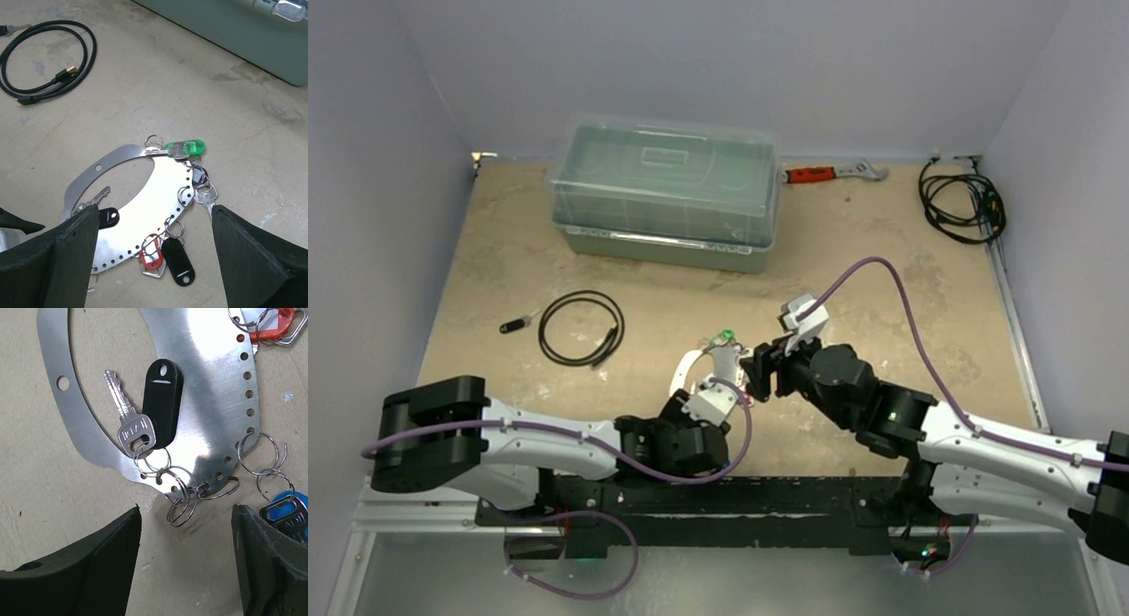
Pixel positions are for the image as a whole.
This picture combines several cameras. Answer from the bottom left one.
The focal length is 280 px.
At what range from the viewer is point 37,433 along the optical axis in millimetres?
187

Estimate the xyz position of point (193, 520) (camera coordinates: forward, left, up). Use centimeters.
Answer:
(15.6, -2.3, -3.3)

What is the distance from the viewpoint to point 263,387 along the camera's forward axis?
0.139 meters

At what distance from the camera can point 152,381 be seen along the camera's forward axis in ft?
0.507

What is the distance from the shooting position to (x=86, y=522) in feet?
0.587

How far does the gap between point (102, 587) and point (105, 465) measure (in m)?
0.088

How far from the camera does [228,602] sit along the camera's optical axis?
15.1 centimetres

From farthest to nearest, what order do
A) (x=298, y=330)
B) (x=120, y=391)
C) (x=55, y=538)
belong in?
1. (x=55, y=538)
2. (x=120, y=391)
3. (x=298, y=330)

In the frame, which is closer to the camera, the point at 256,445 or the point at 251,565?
the point at 251,565

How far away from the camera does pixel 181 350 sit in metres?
0.150

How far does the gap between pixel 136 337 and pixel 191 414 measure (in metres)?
0.055

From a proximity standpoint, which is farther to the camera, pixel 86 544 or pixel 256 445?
pixel 256 445

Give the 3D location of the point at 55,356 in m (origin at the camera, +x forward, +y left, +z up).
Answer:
(0.180, 0.058, 0.064)

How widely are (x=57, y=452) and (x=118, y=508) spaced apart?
52 mm

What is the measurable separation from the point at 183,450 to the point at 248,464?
0.037 metres

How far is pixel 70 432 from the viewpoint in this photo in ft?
0.587

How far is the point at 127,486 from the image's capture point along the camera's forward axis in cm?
16.9
